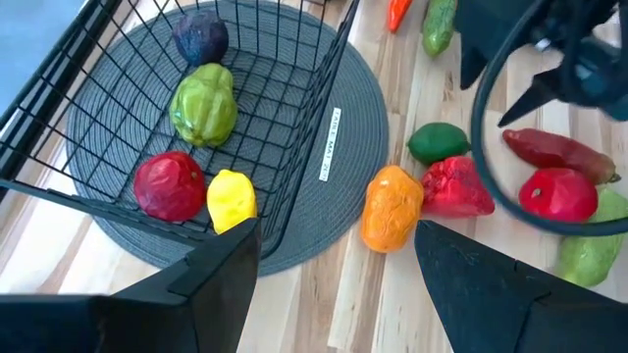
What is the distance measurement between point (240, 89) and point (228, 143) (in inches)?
2.94

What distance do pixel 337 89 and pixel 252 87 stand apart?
0.346 ft

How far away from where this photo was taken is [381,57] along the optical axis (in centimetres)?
42.8

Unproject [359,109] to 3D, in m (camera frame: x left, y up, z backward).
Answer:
(-0.054, 0.087, -0.395)

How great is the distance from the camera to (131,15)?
41.3cm

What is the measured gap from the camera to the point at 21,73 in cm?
36.5

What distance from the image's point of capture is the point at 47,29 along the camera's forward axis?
0.386 m

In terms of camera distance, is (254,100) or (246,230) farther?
(254,100)

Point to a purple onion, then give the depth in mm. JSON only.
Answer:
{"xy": [200, 39], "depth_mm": 348}

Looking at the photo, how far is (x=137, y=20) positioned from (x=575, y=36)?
0.465 m

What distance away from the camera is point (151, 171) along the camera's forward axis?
0.286 meters

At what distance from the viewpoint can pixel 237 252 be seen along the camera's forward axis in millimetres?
80

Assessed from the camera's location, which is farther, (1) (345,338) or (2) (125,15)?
(2) (125,15)

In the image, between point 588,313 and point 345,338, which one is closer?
point 588,313

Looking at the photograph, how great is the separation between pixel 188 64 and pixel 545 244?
47.7cm

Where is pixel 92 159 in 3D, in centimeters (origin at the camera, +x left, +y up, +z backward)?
(24.5, 2.2, -34.6)

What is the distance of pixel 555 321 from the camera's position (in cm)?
5.4

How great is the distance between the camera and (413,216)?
1.024 ft

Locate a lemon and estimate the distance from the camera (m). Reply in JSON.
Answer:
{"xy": [231, 199], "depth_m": 0.300}

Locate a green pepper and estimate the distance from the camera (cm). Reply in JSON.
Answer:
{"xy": [204, 104], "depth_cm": 31.4}
